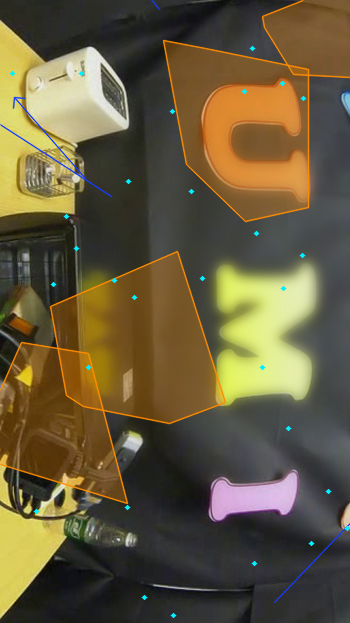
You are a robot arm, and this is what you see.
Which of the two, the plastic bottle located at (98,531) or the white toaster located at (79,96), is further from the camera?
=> The plastic bottle is further away.
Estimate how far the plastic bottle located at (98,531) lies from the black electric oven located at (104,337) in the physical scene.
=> About 39.4 cm.
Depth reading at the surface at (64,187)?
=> Its depth is about 49.4 cm.
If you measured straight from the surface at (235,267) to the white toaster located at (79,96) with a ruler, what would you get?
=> Somewhere around 49.2 cm.
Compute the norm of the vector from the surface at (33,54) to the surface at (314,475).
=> Close to 122.3 cm.
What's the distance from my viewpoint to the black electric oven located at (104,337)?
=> That's 42.8 cm.
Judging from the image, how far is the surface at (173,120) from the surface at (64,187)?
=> Close to 36.5 cm.
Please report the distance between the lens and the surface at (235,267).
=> Somewhere near 73.2 cm.
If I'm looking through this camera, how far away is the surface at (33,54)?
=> Its depth is about 46.0 cm.
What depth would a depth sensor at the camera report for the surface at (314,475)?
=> It's 77.1 cm away.
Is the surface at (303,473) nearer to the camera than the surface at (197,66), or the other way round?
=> It looks like the surface at (197,66) is nearer.
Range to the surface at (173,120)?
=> I'd say 68.6 cm.
